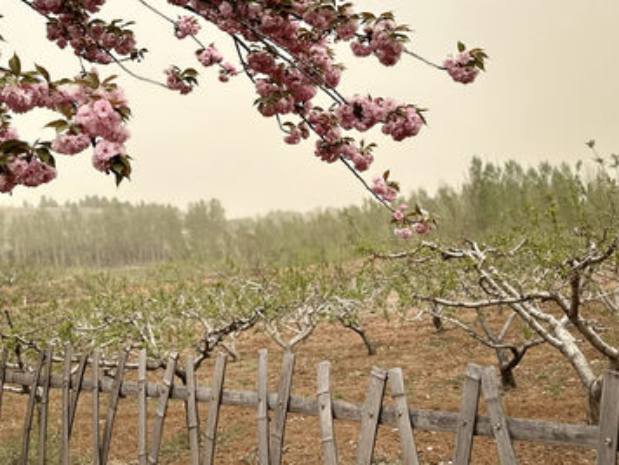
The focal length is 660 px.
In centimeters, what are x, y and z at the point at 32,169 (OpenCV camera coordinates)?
(-120, -27, 273)

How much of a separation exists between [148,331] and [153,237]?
68373 mm

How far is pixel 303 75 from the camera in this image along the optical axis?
396 cm

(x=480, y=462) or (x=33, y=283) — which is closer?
(x=480, y=462)

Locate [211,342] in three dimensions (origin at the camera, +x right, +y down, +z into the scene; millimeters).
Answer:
(-1022, 1108, 6828)

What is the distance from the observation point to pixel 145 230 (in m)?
75.6

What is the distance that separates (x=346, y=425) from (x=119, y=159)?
5530 millimetres

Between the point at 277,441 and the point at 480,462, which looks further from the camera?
the point at 480,462

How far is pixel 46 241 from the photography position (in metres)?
75.6

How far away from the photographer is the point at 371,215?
118ft

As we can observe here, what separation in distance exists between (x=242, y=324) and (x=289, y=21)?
13.6ft

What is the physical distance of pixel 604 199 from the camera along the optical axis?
20.0m

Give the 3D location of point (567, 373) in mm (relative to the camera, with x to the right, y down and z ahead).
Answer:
(3191, 1725, 8917)

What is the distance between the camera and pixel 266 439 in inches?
100

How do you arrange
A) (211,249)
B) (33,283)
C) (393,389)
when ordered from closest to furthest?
1. (393,389)
2. (33,283)
3. (211,249)

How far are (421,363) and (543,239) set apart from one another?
2786mm

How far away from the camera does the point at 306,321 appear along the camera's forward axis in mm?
9541

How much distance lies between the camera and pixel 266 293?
1051cm

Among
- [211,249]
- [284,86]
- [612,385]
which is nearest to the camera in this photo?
[612,385]

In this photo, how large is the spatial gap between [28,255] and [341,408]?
73031 mm

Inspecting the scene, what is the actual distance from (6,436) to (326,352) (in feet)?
19.5

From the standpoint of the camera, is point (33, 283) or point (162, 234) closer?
point (33, 283)

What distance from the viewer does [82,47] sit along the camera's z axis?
439cm
